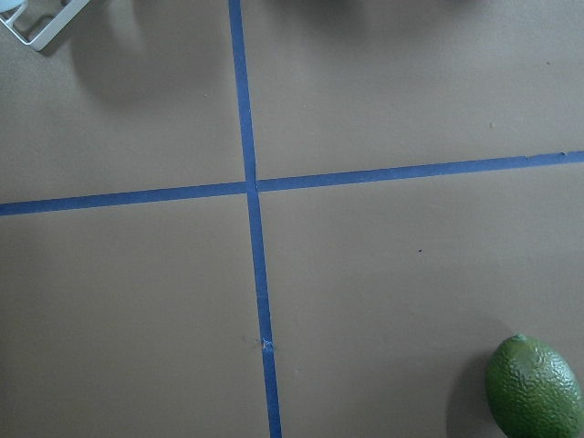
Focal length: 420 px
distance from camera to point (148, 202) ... 354 mm
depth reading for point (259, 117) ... 354 mm
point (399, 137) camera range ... 358 mm
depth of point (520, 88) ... 359 mm
